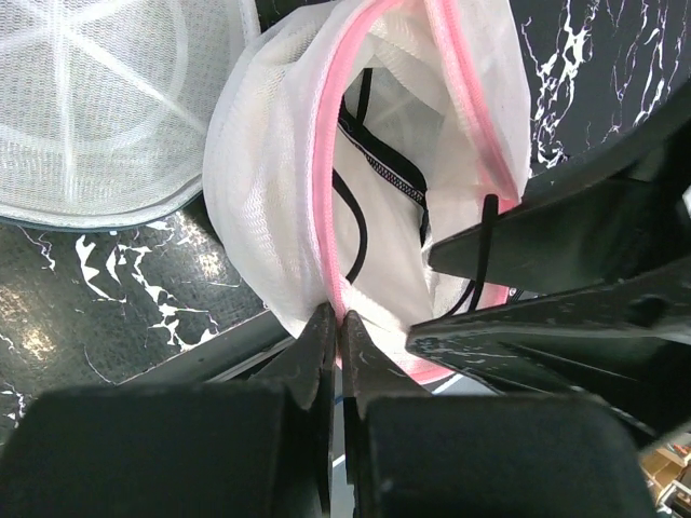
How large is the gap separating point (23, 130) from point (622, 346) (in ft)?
0.715

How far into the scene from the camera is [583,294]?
11.9cm

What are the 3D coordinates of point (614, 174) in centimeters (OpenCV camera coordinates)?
(9.0, -3.0, 14.0)

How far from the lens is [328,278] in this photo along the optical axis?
122 millimetres

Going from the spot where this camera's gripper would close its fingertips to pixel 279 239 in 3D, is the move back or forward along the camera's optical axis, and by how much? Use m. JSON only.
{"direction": "back", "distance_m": 0.020}

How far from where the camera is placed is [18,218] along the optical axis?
0.172 m

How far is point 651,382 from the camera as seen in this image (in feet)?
0.407

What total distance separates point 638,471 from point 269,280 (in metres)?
0.116

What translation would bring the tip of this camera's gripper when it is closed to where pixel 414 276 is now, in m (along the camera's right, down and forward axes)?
(0.035, -0.013, 0.057)

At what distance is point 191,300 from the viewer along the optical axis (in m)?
0.233

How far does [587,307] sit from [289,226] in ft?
0.286

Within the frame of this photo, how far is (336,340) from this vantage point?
0.118 meters

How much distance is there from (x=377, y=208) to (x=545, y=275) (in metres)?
0.093

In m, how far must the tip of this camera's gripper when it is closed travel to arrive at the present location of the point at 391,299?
0.045

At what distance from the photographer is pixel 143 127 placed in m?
0.179

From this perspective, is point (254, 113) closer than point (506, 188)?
Yes

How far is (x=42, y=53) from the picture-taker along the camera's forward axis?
151 millimetres

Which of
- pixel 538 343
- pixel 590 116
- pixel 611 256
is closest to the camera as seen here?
pixel 538 343

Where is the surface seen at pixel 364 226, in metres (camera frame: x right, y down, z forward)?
(0.009, -0.019, 0.221)

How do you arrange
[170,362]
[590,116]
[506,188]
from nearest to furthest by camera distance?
[506,188], [170,362], [590,116]

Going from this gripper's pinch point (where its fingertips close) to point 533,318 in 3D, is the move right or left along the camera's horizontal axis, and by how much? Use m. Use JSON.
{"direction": "right", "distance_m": 0.058}

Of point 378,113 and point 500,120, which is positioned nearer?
point 500,120

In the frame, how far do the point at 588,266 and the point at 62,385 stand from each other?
0.830ft

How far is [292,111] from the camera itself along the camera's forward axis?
12.0 centimetres

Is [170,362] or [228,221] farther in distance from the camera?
[170,362]

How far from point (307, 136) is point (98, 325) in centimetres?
16.5

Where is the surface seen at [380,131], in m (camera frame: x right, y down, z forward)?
(0.018, -0.073, 0.232)
